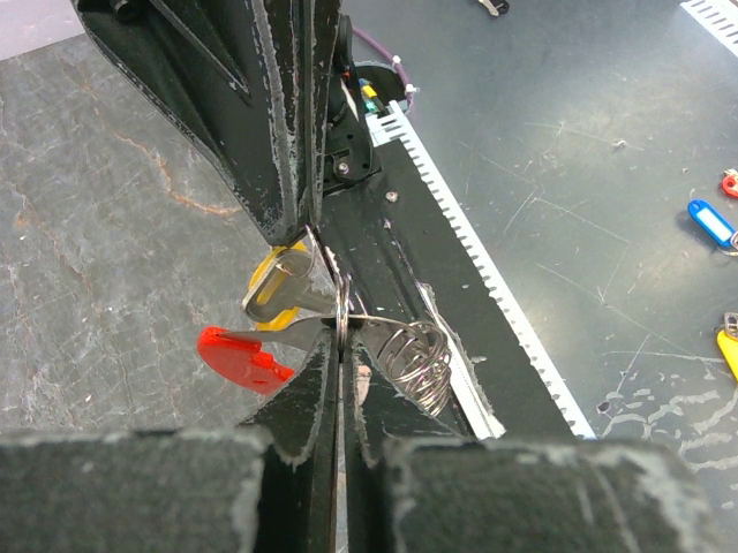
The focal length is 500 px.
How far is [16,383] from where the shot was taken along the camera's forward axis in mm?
407

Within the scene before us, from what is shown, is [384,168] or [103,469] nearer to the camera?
[103,469]

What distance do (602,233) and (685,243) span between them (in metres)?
0.067

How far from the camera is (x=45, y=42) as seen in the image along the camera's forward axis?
23.63 inches

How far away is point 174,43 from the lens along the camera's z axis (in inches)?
4.94

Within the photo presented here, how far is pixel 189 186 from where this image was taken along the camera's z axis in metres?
0.488

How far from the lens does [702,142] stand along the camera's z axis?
1.560 ft

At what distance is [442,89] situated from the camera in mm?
524

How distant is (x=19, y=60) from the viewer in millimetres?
587

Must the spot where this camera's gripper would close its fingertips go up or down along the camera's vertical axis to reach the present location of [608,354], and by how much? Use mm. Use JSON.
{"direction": "down", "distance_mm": 41}

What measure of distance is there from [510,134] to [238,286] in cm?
29.8

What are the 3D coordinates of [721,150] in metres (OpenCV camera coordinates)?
(0.325, -0.117, 0.471)

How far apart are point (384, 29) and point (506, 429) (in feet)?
1.471

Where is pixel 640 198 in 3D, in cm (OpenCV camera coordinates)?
(24.1, -6.9, 45.2)

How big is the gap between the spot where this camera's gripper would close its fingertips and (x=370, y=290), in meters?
0.279

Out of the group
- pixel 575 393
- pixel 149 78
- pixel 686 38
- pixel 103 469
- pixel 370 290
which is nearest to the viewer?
pixel 103 469

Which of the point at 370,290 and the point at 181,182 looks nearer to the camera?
the point at 370,290

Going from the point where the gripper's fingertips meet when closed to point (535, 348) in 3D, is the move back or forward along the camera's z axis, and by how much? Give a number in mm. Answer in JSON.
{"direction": "forward", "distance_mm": 249}

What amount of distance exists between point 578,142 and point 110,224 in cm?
45.8

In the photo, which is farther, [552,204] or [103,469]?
[552,204]

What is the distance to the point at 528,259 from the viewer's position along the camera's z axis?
0.432 meters

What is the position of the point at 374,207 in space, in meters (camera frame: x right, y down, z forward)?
(0.004, -0.063, 0.464)

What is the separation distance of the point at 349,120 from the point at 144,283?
253 millimetres

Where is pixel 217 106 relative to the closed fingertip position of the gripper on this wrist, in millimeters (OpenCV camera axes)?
(-30, -62, -25)

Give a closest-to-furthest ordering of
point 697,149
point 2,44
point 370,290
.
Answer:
point 370,290 < point 697,149 < point 2,44

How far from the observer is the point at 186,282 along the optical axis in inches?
17.36

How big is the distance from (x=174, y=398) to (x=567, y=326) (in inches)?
12.65
